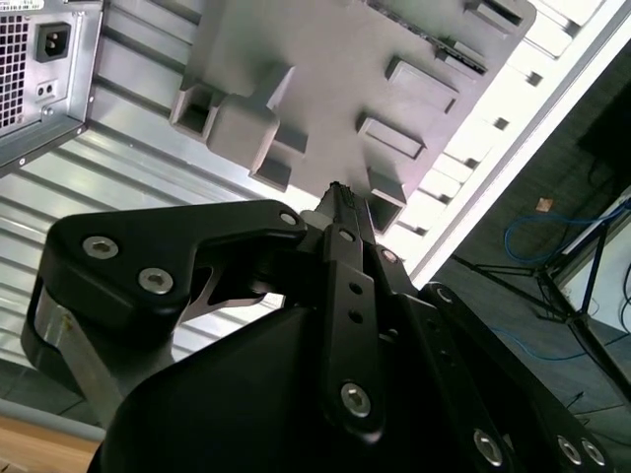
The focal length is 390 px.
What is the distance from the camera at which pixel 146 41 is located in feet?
0.992

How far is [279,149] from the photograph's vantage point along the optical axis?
335 millimetres

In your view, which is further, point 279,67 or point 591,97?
point 591,97

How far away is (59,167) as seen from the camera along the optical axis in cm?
36.1

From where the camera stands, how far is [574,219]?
4.282ft

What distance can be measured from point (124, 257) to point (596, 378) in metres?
2.210

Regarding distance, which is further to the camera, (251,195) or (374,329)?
(251,195)

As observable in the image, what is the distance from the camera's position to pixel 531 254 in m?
1.387

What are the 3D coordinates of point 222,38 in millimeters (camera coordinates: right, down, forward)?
(-69, -147, 293)

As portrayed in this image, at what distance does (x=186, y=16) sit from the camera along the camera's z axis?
0.292 m

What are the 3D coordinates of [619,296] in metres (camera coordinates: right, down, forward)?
(1.035, 0.213, 1.307)

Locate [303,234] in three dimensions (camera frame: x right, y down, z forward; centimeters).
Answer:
(-0.3, 0.0, 11.7)

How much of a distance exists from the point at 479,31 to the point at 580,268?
1.234 metres

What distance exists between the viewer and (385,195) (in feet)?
1.029

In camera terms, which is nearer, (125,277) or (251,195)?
(125,277)

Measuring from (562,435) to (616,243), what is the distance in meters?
1.418

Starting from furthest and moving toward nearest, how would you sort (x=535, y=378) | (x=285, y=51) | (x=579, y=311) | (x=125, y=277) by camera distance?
(x=579, y=311)
(x=285, y=51)
(x=535, y=378)
(x=125, y=277)

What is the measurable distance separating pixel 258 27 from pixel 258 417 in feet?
0.958

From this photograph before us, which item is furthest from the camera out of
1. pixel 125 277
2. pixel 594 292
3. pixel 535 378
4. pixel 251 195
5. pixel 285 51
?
pixel 594 292

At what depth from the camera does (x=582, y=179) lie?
122.6 cm

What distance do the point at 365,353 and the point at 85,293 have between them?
0.054 metres

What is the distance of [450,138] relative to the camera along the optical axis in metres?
0.326

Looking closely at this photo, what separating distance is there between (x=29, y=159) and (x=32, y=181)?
121 mm
